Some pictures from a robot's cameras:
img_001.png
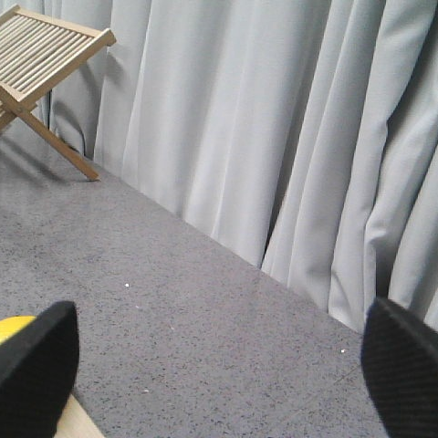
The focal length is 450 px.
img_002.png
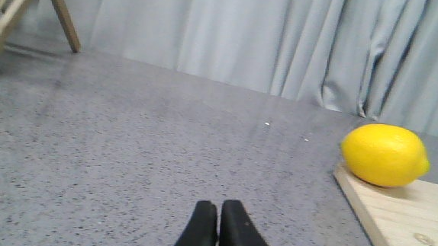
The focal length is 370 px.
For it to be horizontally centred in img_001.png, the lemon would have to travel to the right.
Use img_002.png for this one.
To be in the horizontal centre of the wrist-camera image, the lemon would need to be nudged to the left.
